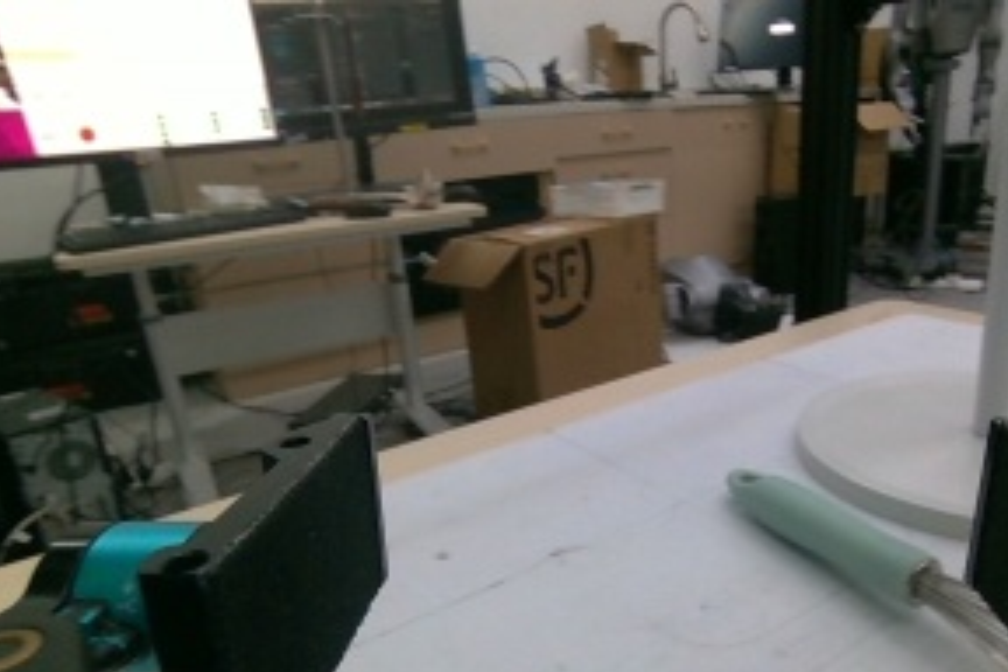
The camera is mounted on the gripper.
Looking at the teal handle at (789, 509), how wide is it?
around 2.4 centimeters
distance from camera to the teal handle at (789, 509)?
around 34.4 centimeters
